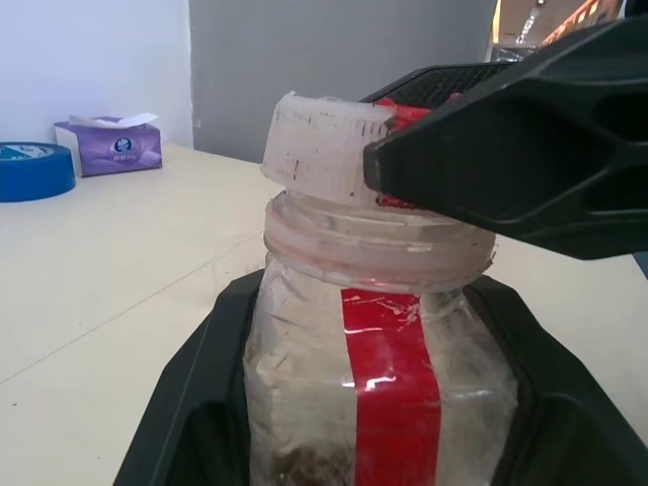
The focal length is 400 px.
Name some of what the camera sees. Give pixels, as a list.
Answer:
- small clear plastic bottle (375, 395)

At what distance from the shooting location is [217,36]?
2.514ft

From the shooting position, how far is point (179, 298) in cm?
31.3

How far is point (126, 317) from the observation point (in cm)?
28.6

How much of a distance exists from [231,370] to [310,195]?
29mm

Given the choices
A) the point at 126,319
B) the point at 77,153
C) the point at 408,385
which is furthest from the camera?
the point at 77,153

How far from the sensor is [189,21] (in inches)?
30.59

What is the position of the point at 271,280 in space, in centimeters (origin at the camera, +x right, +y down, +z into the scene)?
(-0.9, 0.6, 7.0)

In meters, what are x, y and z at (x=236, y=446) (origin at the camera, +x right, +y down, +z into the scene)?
(-0.013, 0.030, 0.060)

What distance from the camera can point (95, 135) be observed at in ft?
1.832

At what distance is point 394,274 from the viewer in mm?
62

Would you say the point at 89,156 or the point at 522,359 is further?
the point at 89,156

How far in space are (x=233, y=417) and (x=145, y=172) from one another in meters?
0.632

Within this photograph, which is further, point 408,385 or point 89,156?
point 89,156

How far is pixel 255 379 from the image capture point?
60 millimetres

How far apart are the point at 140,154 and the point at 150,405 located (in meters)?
0.628

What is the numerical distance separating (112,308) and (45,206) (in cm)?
25.5

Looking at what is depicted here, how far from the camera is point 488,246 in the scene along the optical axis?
0.065 meters
